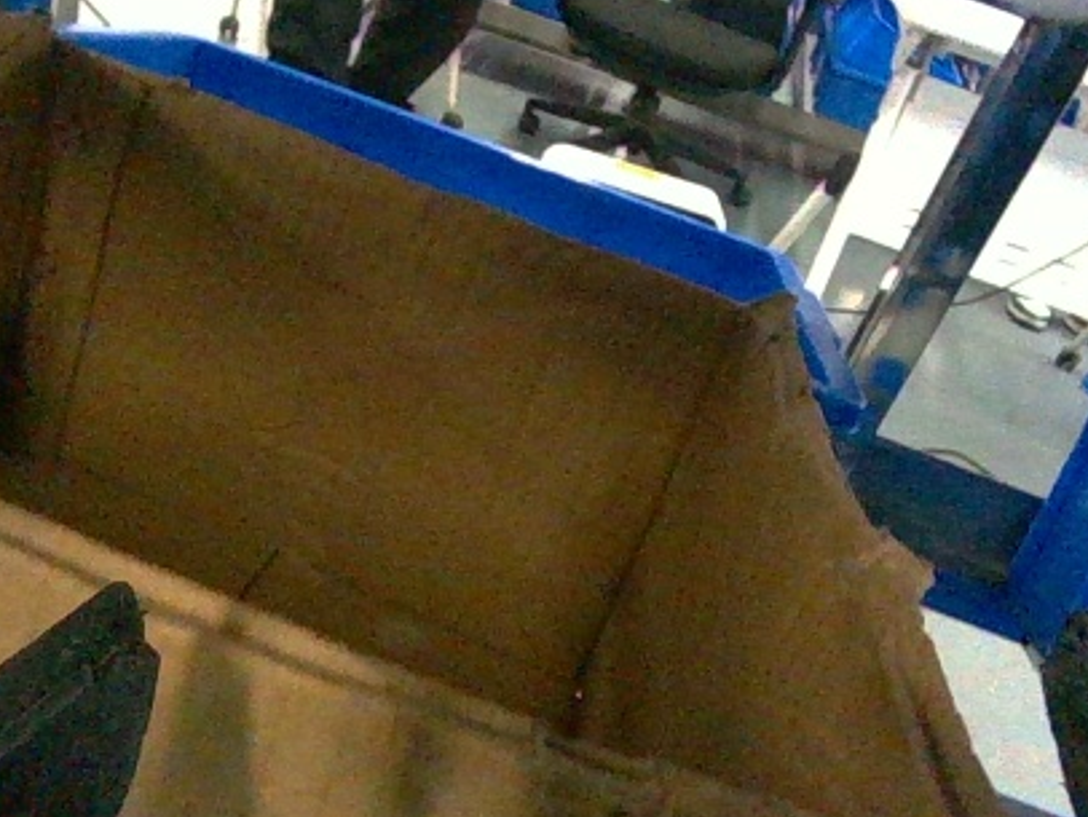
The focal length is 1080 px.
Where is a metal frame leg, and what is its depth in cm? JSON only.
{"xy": [1038, 76], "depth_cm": 69.4}
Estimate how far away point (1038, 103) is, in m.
0.704
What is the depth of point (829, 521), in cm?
23.6
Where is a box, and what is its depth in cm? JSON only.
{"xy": [389, 778], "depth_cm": 13.2}
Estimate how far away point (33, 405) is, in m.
0.473
